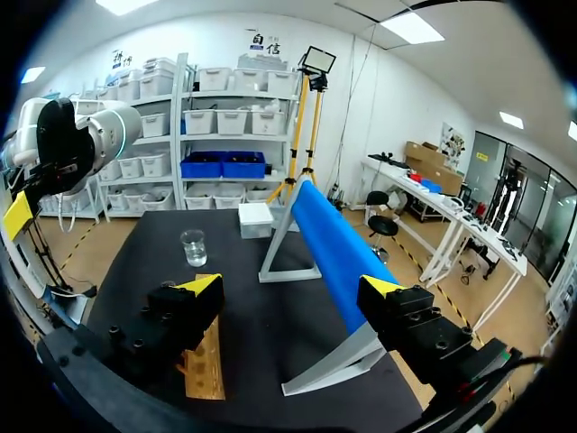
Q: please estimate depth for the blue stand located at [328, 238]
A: About 0.229 m.
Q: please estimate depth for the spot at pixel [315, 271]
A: About 0.485 m.
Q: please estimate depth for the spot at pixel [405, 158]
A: About 2.883 m.
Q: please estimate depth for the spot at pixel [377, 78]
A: About 2.117 m.
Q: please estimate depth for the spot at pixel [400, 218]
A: About 2.645 m.
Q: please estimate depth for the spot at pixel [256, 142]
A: About 2.224 m.
